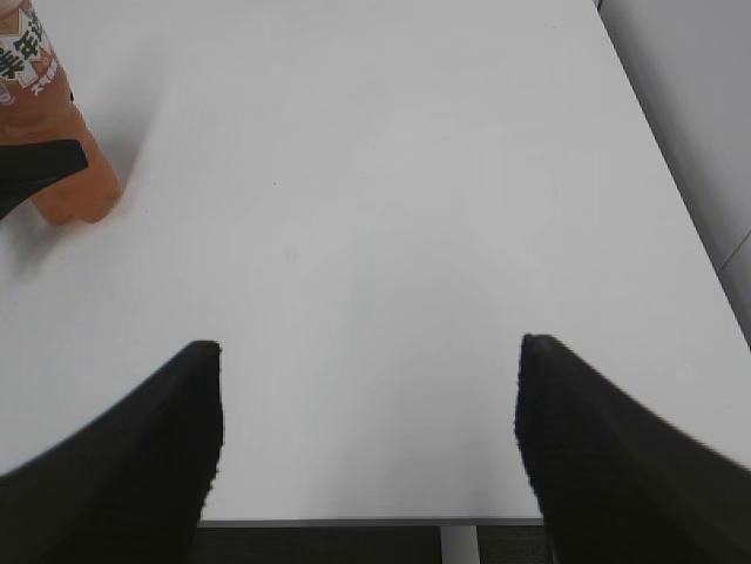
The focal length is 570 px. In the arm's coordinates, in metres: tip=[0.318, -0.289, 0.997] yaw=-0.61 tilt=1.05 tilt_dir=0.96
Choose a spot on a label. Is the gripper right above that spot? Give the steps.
Label: at (29, 65)
Where the gripper would land: below the image
Offset right in the image ≈ -0.203 m
Offset up in the image ≈ 0.256 m
Image right, in the arm's axes = (cos(yaw), sin(yaw)) = (cos(-0.61), sin(-0.61)) = (0.820, -0.573)
Image up, in the arm's axes = (-sin(yaw), cos(yaw)) = (0.573, 0.820)
Move = offset right * image right + offset up * image up = -0.203 * (0.820, -0.573) + 0.256 * (0.573, 0.820) = (-0.020, 0.326) m
Goal = tip + move = (0.318, -0.289) + (-0.020, 0.326) = (0.298, 0.037) m
Distance to move = sqrt((-0.020)^2 + 0.326^2) = 0.327 m
Lined up (within 0.02 m)? 0.327 >= 0.02, so no
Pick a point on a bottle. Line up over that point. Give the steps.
Bottle: at (40, 112)
Where the gripper would land: below the image
Offset right in the image ≈ -0.209 m
Offset up in the image ≈ 0.250 m
Image right, in the arm's axes = (cos(yaw), sin(yaw)) = (cos(-0.61), sin(-0.61)) = (0.820, -0.573)
Image up, in the arm's axes = (-sin(yaw), cos(yaw)) = (0.573, 0.820)
Move = offset right * image right + offset up * image up = -0.209 * (0.820, -0.573) + 0.250 * (0.573, 0.820) = (-0.028, 0.325) m
Goal = tip + move = (0.318, -0.289) + (-0.028, 0.325) = (0.290, 0.036) m
Distance to move = sqrt((-0.028)^2 + 0.325^2) = 0.326 m
Lined up to begin with (within 0.02 m)? 0.326 >= 0.02, so no
